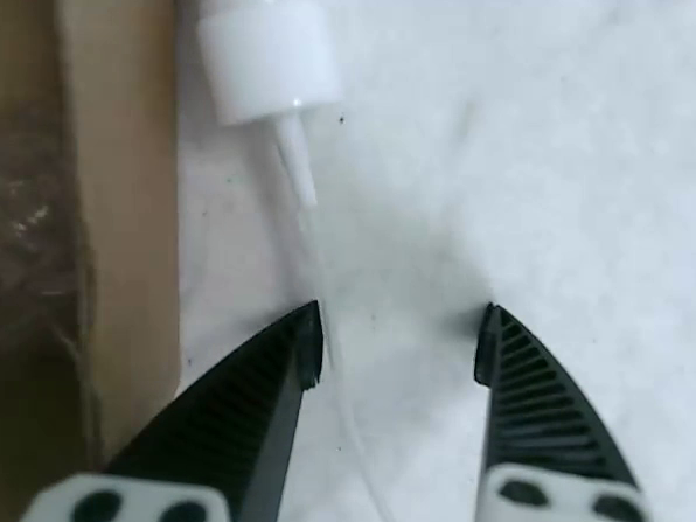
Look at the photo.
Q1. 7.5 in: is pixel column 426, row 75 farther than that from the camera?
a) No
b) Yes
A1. a

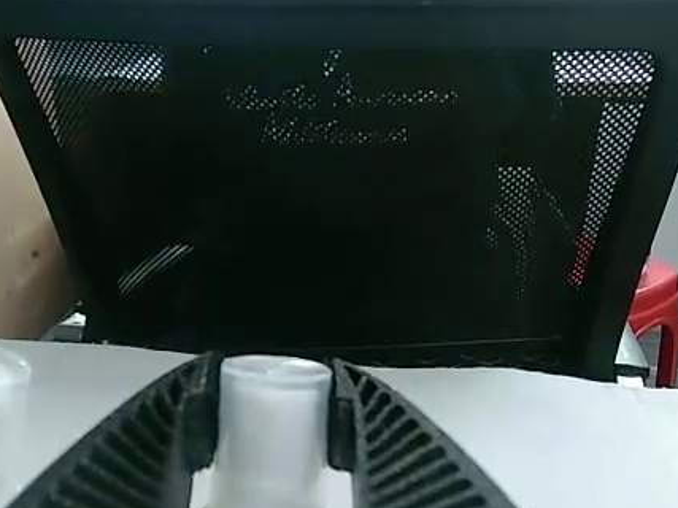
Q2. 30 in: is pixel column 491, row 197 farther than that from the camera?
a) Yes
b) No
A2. b

